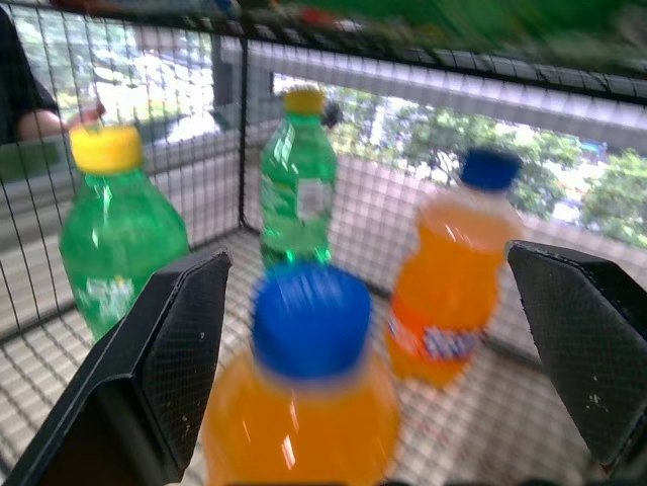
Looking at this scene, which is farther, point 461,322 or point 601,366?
point 461,322

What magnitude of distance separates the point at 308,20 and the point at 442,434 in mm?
242

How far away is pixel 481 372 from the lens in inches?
11.58

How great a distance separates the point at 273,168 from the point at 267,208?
0.04 metres

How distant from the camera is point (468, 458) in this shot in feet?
0.78

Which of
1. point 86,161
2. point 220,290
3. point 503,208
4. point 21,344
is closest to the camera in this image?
point 220,290

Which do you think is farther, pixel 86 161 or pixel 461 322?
pixel 461 322

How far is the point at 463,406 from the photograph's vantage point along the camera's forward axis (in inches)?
10.51

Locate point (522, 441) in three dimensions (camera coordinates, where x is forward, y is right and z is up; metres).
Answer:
(0.249, 0.128, -0.126)

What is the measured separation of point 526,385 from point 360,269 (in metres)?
0.17

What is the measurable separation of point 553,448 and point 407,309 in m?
0.13

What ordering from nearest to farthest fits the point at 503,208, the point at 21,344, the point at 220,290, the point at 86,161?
the point at 220,290 < the point at 86,161 < the point at 503,208 < the point at 21,344

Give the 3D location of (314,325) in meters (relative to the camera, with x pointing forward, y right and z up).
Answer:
(0.084, -0.001, -0.018)

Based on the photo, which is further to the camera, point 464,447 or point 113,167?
point 464,447

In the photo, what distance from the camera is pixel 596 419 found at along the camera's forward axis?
0.231 feet

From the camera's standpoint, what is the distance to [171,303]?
0.07m

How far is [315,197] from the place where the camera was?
0.31m

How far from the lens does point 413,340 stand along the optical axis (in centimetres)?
25.3

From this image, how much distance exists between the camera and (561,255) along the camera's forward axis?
0.276 ft

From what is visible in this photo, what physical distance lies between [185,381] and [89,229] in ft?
0.46

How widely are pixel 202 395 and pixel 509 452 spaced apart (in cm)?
23.5

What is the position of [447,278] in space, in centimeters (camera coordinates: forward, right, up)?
(22.8, 7.3, -2.1)

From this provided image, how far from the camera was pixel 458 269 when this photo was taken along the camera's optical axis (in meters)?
0.22
